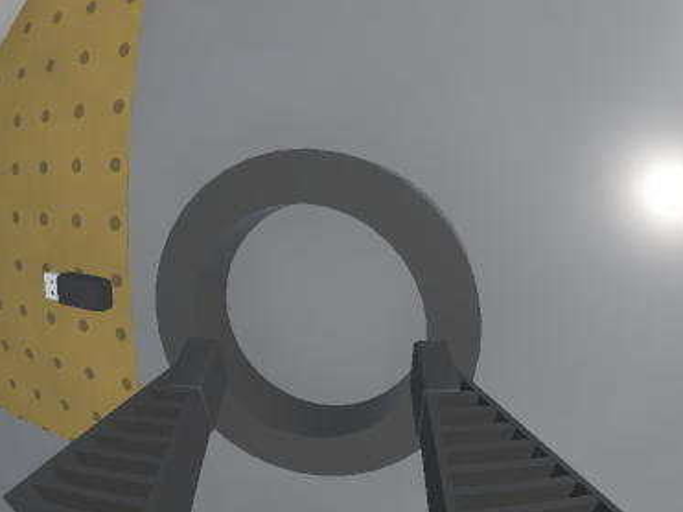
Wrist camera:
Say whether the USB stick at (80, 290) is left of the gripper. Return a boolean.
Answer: True
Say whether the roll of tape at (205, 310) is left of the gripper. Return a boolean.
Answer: True
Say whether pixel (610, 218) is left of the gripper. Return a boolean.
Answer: False
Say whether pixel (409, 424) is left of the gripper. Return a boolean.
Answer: False
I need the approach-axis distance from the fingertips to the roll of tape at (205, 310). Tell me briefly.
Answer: About 37 millimetres along the axis.
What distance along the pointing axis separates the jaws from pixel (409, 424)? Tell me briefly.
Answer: Roughly 5 millimetres.
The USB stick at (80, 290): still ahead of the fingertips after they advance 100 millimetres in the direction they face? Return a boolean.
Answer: False
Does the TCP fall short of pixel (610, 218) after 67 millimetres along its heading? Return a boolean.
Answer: False
